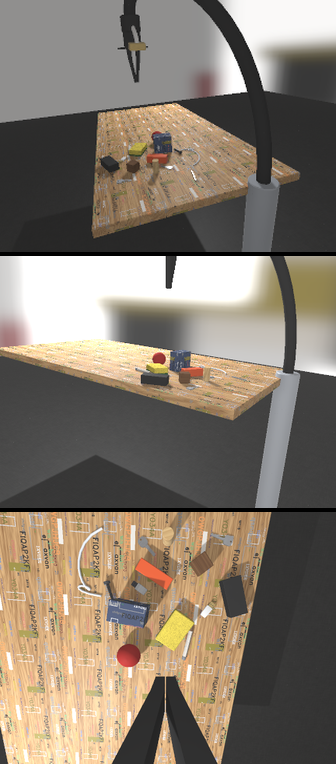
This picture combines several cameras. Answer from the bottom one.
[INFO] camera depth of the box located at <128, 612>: 0.346 metres
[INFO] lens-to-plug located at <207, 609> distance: 0.414 metres
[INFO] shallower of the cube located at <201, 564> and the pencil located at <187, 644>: The cube
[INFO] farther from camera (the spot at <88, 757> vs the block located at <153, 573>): The spot at <88, 757>
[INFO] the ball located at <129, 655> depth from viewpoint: 0.393 metres
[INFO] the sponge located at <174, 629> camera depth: 0.406 metres
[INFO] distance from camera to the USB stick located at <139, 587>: 0.400 metres
